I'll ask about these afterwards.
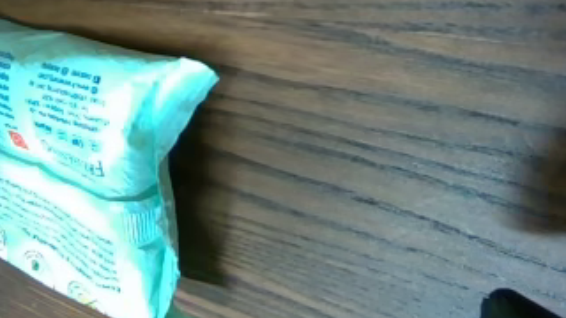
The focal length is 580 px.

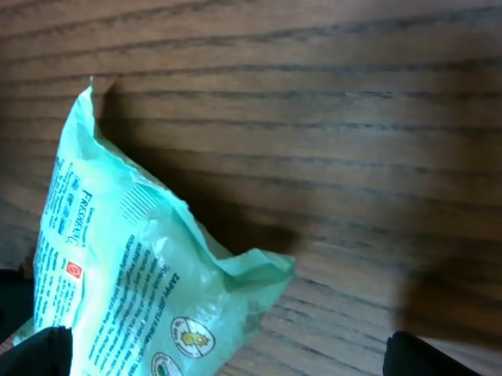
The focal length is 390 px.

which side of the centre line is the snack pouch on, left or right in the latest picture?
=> left
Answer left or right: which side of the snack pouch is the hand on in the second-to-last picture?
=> right
